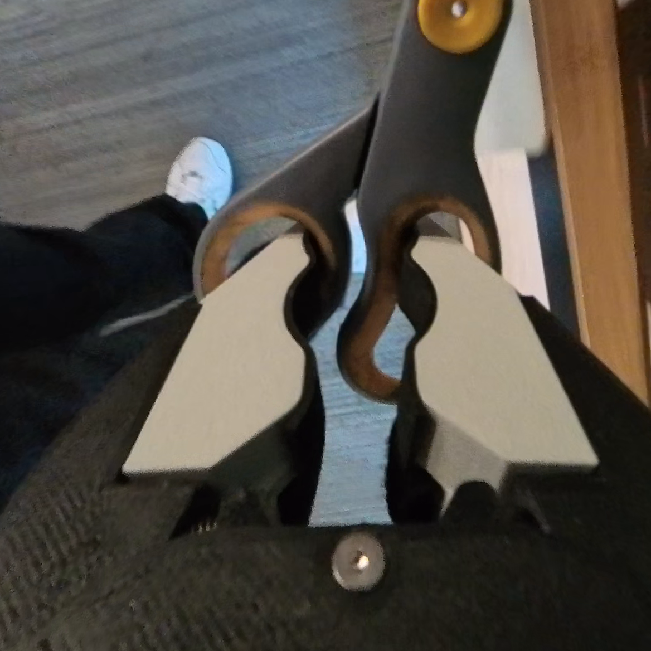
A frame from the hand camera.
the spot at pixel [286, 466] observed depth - 78mm
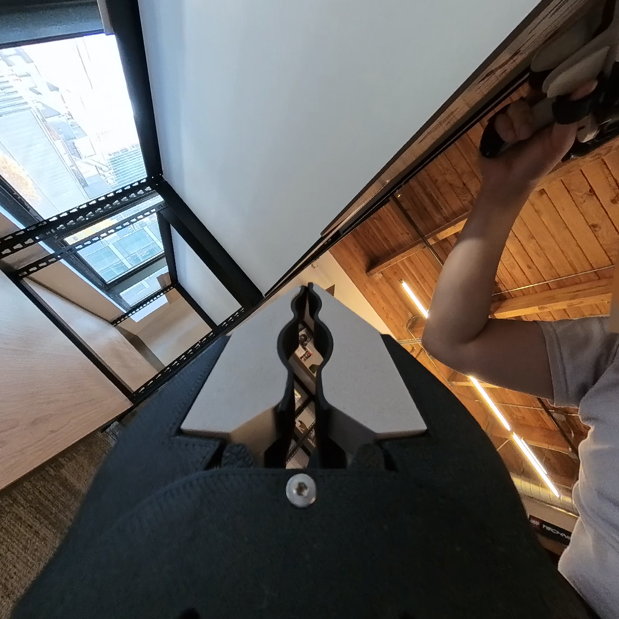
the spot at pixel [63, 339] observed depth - 739mm
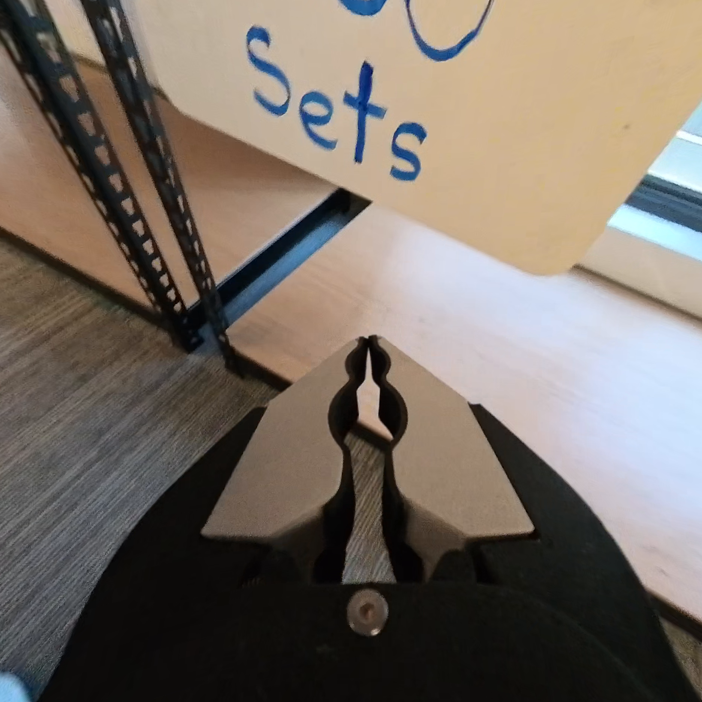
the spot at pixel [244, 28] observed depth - 218mm
